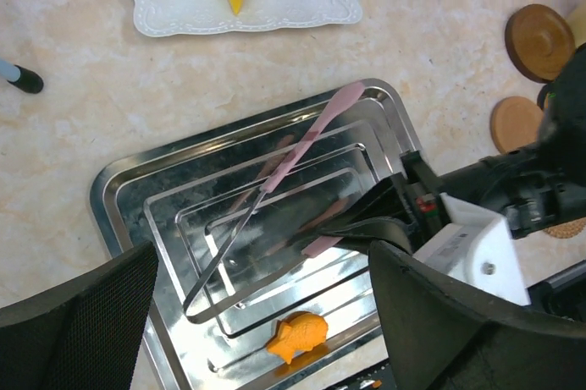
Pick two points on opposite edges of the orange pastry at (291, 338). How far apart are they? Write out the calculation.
Real size ≈ 6.0 cm
Edge pixels: (270, 351), (323, 319)
Apparent size = sqrt((323 - 270)^2 + (351 - 319)^2) = 62 px
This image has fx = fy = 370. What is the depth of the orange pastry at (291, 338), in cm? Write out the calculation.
Depth = focal length * real size / apparent size = 370 * 6.0 / 62 = 35.8 cm
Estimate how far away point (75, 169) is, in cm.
33.4
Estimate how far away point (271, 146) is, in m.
0.382
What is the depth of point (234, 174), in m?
0.369
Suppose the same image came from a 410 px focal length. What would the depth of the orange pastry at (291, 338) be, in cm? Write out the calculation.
Depth = focal length * real size / apparent size = 410 * 6.0 / 62 = 39.7 cm
